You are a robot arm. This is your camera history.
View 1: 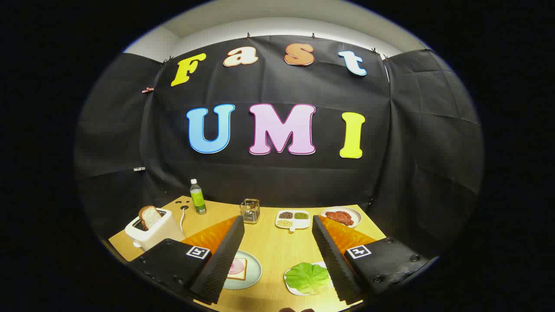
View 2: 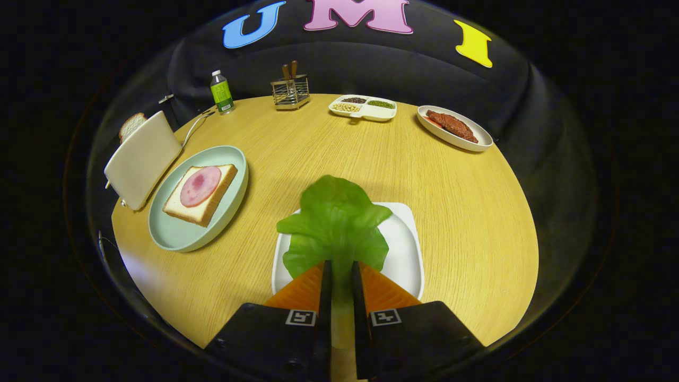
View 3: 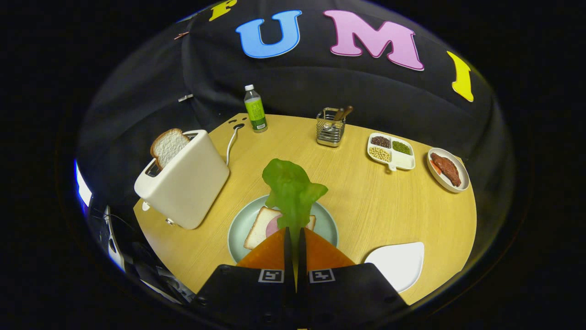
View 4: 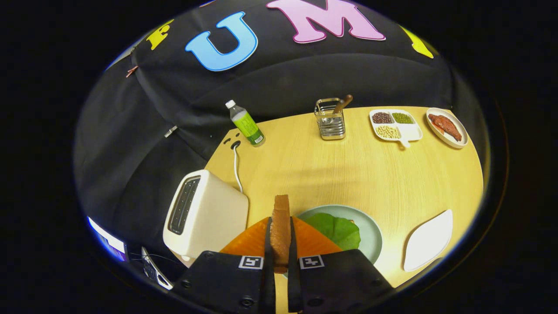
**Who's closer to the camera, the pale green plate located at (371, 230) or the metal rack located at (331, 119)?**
That's the pale green plate.

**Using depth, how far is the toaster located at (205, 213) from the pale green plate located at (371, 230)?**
~295 mm

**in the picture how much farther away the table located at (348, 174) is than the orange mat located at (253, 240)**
214 mm farther.

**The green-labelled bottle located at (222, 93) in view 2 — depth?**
I'd estimate 366 mm.

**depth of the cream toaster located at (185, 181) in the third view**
Looks like 232 mm.

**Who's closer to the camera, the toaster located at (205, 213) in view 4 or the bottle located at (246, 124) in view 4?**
The closer one is the toaster.

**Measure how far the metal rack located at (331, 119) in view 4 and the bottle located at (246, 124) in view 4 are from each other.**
Roughly 275 mm in a straight line.

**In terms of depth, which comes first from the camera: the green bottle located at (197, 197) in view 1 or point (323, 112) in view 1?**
Closer: the green bottle located at (197, 197) in view 1

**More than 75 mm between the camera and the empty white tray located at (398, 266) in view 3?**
yes

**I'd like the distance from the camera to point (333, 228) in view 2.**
Point (333, 228) in view 2 sits about 166 mm away.

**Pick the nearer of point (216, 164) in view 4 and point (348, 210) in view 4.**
The nearer one is point (348, 210) in view 4.

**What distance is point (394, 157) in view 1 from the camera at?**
Close to 716 mm.

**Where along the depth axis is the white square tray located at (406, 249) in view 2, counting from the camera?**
That's 165 mm.

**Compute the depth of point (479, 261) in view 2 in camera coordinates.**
Maybe 151 mm.

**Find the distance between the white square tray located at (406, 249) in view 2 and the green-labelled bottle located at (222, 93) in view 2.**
Roughly 696 mm in a straight line.

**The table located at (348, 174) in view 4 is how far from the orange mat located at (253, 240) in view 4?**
280 mm

